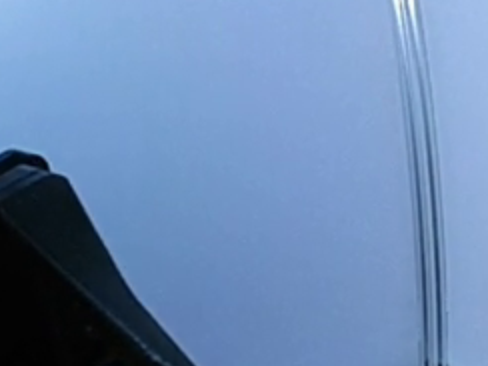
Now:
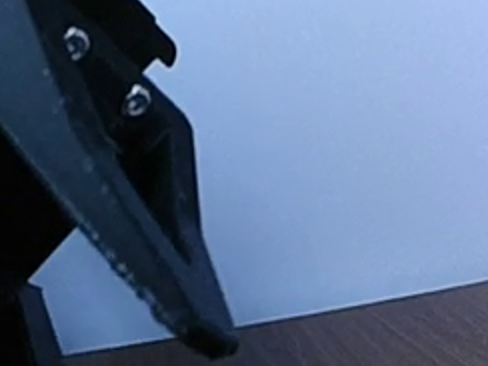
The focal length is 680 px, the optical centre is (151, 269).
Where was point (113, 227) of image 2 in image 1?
moved
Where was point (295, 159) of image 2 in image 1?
[177, 293]
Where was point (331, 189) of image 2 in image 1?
[214, 319]
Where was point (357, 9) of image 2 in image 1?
[231, 144]
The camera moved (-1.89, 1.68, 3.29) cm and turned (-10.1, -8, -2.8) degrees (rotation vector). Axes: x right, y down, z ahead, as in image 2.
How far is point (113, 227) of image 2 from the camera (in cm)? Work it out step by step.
Match in image 1: it moved, so can't triangulate
Estimated depth ~ 9.6 cm
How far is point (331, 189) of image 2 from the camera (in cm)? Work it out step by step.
Match in image 1: (214, 319)
Lens distortion: too large to triangulate
Estimated depth ~ 77.8 cm
